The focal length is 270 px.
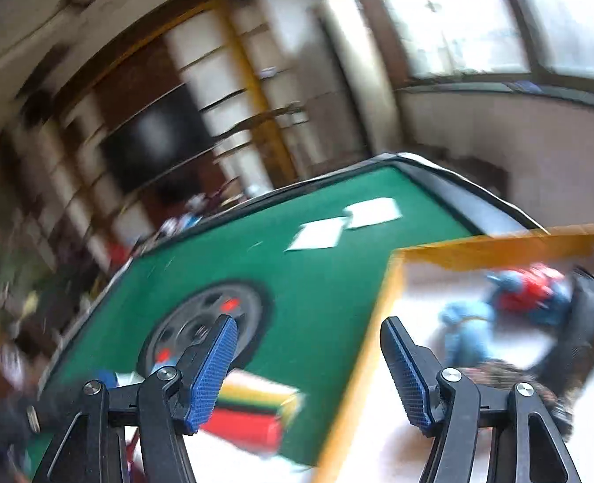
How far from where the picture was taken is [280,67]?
1.932 meters

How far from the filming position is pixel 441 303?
0.228 m

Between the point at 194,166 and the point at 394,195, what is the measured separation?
7.617 ft

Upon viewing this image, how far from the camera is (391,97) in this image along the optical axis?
1775mm

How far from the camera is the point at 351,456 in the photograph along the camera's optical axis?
0.146 metres

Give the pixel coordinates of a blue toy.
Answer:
(465, 325)

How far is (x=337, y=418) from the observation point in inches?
7.22

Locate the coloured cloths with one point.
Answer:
[249, 409]

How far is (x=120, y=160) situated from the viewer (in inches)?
85.79

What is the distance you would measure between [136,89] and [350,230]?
2.642 m

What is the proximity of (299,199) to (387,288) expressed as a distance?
0.417m

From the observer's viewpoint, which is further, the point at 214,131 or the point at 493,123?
the point at 214,131

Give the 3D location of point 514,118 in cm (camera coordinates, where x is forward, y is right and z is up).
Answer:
(75.7, 87.3, 51.8)

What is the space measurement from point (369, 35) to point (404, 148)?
93.6cm

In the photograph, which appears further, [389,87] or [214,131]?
[214,131]

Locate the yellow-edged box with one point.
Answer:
(377, 318)

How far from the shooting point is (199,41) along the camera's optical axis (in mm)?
1820

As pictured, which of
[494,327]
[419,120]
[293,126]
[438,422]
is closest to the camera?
[438,422]

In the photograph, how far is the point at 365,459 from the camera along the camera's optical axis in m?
0.141

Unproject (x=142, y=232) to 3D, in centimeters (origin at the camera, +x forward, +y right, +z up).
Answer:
(268.0, -171.5, 11.4)
